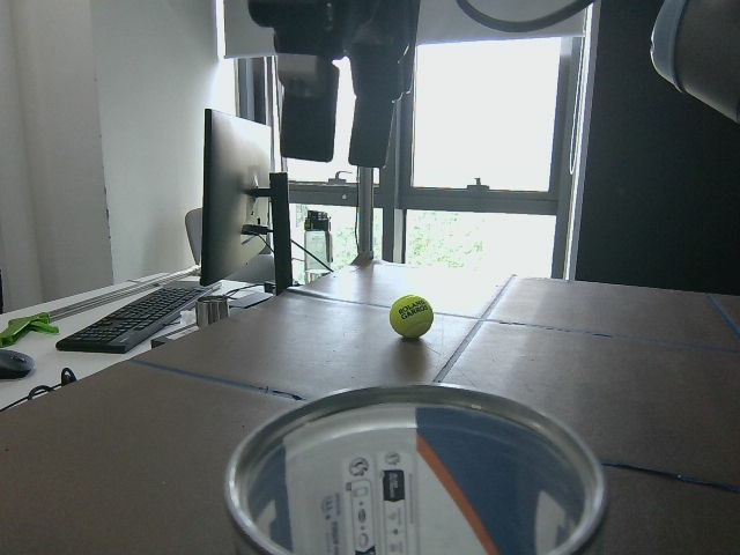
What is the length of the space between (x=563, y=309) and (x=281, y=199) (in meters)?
0.63

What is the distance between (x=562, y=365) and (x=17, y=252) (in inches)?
92.11

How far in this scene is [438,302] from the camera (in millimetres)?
1038

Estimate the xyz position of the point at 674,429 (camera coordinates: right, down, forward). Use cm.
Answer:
(31.7, 15.6, 56.0)

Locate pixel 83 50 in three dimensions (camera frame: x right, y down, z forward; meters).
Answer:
(-1.099, -0.884, 2.054)

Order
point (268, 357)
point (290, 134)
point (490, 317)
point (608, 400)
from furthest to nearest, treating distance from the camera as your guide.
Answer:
1. point (490, 317)
2. point (268, 357)
3. point (608, 400)
4. point (290, 134)

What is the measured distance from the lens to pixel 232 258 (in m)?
1.11

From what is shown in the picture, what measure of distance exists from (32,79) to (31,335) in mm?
1533

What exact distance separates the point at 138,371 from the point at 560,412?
514 millimetres

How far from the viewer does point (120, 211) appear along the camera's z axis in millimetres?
2219

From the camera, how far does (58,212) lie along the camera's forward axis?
2.23m

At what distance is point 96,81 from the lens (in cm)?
206.7

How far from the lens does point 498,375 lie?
692mm

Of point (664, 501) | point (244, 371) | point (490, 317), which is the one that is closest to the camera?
point (664, 501)

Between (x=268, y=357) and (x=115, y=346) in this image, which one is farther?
(x=115, y=346)

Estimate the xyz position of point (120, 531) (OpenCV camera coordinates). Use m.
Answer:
(-0.184, 0.185, 0.395)

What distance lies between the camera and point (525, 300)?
1.07 meters

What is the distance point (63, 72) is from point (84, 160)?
0.34m

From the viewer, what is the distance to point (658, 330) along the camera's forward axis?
0.89 m

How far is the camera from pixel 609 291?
1143 mm

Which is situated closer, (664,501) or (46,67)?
(664,501)

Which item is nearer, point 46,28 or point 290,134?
point 290,134

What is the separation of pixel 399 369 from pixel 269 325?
27.1 centimetres
